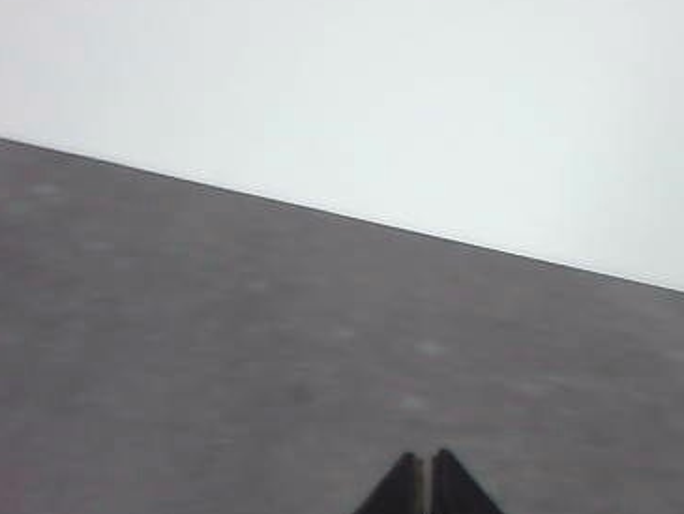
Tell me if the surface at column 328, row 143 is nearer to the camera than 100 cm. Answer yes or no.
yes
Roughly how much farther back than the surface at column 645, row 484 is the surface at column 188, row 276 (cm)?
~9.0 cm
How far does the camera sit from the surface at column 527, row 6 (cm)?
~69.2 cm
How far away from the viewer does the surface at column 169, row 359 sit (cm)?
~54.0 cm
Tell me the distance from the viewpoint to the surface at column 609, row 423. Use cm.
~59.4 cm
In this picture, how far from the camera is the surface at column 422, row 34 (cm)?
~70.2 cm
